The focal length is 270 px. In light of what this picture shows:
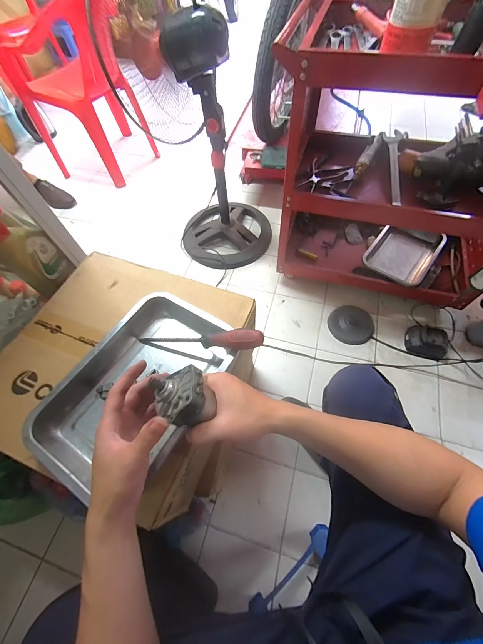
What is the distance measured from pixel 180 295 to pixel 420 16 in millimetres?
630

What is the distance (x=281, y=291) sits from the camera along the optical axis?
1.087 meters

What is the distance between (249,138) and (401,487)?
4.780 ft

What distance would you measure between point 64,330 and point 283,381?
2.112 feet

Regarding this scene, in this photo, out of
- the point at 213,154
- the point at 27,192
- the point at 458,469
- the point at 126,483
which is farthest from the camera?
the point at 213,154

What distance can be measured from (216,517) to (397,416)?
0.588 metres

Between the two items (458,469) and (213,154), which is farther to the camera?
(213,154)

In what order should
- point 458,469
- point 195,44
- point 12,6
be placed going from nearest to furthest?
point 458,469, point 195,44, point 12,6

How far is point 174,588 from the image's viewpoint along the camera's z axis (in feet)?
1.858

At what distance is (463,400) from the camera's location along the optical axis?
84.1cm

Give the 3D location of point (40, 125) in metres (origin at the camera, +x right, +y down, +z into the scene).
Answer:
(-0.918, -0.897, 1.237)

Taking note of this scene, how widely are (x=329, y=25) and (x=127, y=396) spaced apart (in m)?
0.945

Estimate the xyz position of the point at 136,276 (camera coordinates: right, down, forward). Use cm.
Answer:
(-22.5, -9.8, 57.9)

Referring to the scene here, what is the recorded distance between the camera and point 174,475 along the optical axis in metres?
0.393

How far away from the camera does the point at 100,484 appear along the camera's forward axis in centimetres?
26.7

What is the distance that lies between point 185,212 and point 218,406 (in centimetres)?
123.8

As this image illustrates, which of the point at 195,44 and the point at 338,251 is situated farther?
the point at 338,251

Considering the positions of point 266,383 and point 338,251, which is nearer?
point 266,383

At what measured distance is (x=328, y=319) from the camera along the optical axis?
3.314 ft

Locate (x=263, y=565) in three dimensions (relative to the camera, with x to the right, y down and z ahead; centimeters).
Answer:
(5.5, 60.6, 66.9)

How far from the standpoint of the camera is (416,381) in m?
0.879

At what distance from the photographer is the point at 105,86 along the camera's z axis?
3.712 ft

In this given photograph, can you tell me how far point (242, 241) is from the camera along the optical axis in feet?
3.884
